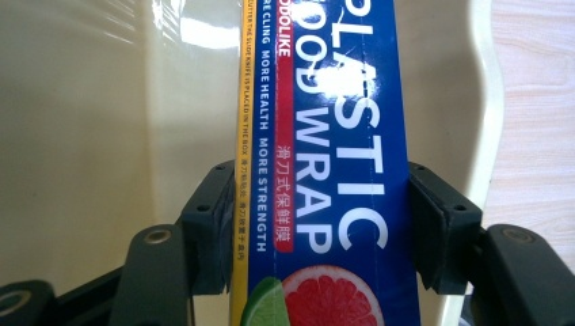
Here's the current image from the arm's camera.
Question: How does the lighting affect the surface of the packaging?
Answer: It produces bright, glossy glare.

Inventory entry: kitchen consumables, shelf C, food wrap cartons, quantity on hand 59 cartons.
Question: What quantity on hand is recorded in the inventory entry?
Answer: The recorded quantity on hand is 59 cartons.

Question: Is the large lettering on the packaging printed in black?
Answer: No, the large lettering on the packaging is white.

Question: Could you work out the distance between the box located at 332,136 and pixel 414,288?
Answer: Looks like 1.9 inches.

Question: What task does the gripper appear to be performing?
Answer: The gripper appears to be grasping a box of plastic food wrap, either to lift it from or to place it in a pale container.

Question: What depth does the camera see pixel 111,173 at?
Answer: Roughly 6.2 inches.

